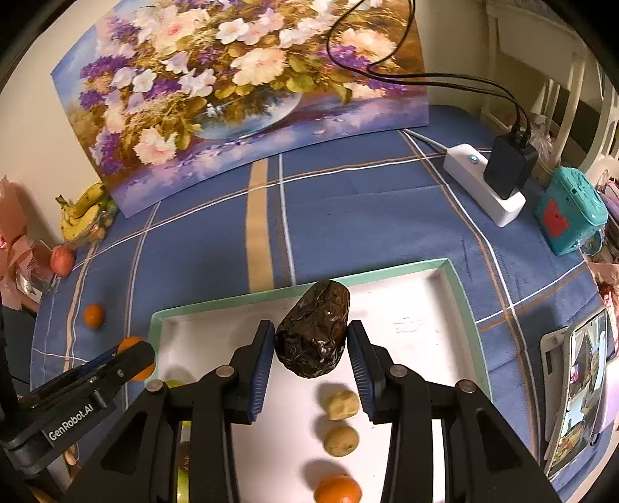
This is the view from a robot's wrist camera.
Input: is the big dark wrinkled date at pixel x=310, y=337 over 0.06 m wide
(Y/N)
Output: N
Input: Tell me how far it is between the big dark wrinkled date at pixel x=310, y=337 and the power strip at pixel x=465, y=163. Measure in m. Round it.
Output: roughly 0.27 m
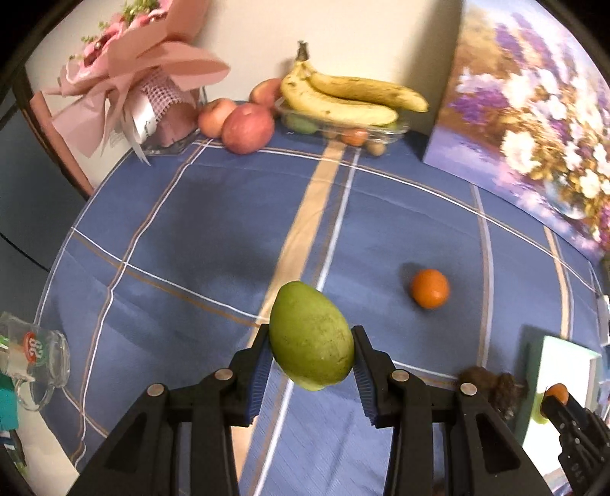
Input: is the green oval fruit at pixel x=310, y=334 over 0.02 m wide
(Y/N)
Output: Y
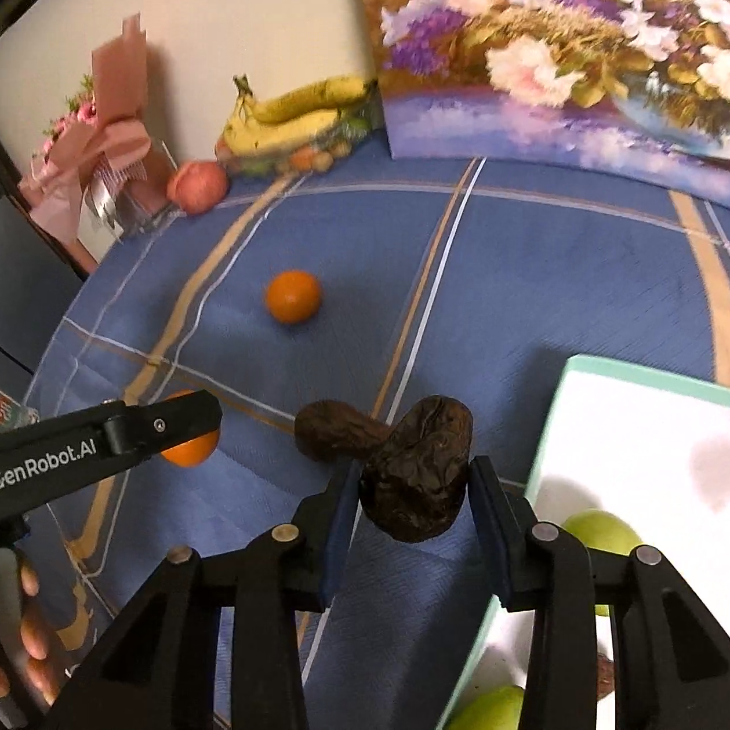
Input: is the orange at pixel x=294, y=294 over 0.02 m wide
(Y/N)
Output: Y
